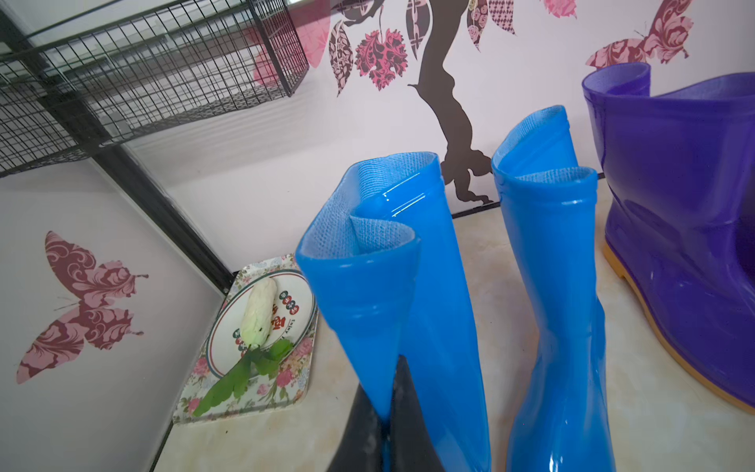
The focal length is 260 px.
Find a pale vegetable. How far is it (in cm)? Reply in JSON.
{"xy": [255, 323], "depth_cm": 43.0}
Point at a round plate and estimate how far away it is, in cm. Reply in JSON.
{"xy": [295, 307], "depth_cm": 47.8}
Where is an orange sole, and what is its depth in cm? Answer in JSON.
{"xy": [614, 262], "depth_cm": 38.4}
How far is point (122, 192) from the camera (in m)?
0.489
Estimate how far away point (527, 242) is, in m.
0.184
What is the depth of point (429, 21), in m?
0.420
